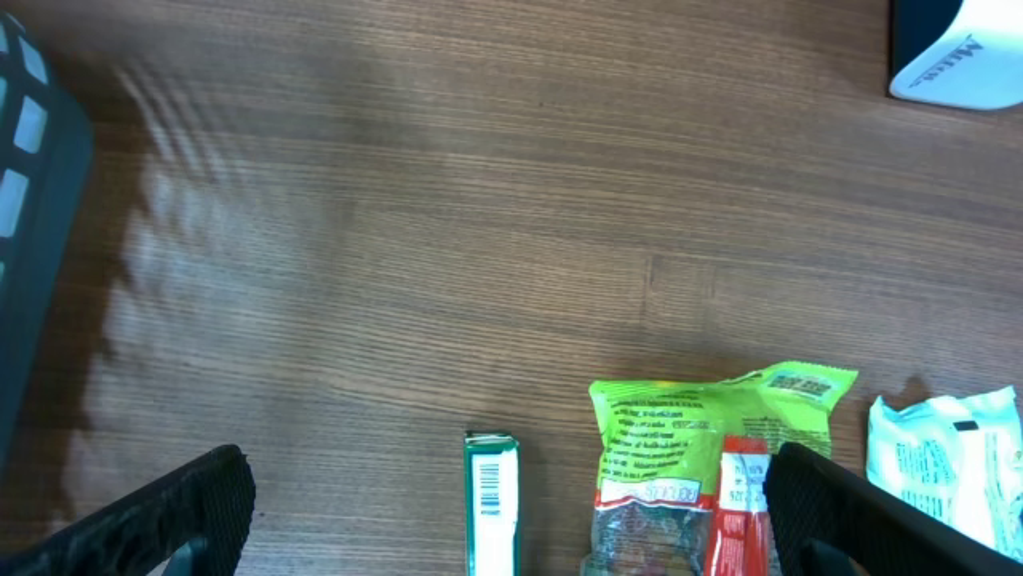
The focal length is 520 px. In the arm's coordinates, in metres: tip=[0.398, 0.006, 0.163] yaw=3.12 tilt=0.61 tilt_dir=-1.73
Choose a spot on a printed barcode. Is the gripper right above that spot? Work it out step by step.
Printed barcode: pixel (488, 482)
Spot straight below the gripper: (478, 402)
Offset right in the picture ≈ 0.004 m
Offset up in the picture ≈ -0.034 m
Picture right, in the arm's axes = (cos(yaw), sin(yaw)) = (cos(3.12), sin(3.12)) = (-1.000, 0.022)
Picture up, in the arm's axes = (-sin(yaw), cos(yaw)) = (-0.022, -1.000)
Move = offset right × picture right + offset up × picture up = 0.004 × (-1.000, 0.022) + (-0.034) × (-0.022, -1.000) = (-0.003, 0.034) m
Target = tip + move = (0.398, 0.006) + (-0.003, 0.034) = (0.395, 0.040) m
Length of the move = √((-0.003)² + 0.034²) = 0.034 m
Lined up (within 0.02 m)? 0.034 ≥ 0.02, so no
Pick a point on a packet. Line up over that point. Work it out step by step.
Packet: pixel (665, 421)
Spot straight below the gripper: (478, 402)
Offset right in the picture ≈ 0.085 m
Offset up in the picture ≈ -0.006 m
Picture right, in the arm's axes = (cos(yaw), sin(yaw)) = (cos(3.12), sin(3.12)) = (-1.000, 0.022)
Picture up, in the arm's axes = (-sin(yaw), cos(yaw)) = (-0.022, -1.000)
Move = offset right × picture right + offset up × picture up = 0.085 × (-1.000, 0.022) + (-0.006) × (-0.022, -1.000) = (-0.085, 0.008) m
Target = tip + move = (0.398, 0.006) + (-0.085, 0.008) = (0.313, 0.014) m
Length of the move = √((-0.085)² + 0.008²) = 0.085 m
Lined up before the move (within 0.02 m)? 0.085 ≥ 0.02, so no
